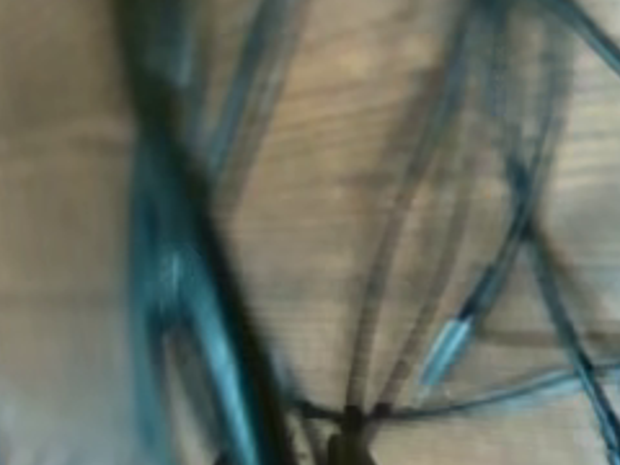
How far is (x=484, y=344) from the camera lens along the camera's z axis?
0.870 ft

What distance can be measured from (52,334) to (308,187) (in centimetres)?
19.2

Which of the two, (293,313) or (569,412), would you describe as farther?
(293,313)

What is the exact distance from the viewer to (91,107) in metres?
0.333

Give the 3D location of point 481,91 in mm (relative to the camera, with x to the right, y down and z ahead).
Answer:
(48, -40, 232)

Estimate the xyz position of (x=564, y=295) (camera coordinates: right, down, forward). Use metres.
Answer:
(0.073, 0.018, 0.241)

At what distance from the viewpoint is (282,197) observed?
291mm

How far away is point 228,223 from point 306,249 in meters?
0.035

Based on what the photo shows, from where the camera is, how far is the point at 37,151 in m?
0.365

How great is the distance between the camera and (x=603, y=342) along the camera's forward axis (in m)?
0.240

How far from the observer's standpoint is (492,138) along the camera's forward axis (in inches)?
9.28

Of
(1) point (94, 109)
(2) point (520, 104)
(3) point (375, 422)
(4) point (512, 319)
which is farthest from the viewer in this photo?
(1) point (94, 109)

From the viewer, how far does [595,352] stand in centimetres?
24.3

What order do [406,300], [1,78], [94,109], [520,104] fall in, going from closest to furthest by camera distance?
1. [520,104]
2. [406,300]
3. [94,109]
4. [1,78]

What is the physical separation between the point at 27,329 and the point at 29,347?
11 millimetres

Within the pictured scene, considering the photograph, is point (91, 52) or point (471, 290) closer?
point (471, 290)

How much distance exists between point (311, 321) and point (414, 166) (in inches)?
3.13

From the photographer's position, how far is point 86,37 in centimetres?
31.9

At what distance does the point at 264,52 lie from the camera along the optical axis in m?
0.271

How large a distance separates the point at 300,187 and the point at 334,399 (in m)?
0.083

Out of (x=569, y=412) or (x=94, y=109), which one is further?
(x=94, y=109)

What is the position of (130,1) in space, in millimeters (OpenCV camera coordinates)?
(-65, -84, 298)

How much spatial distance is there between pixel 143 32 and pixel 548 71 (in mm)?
152
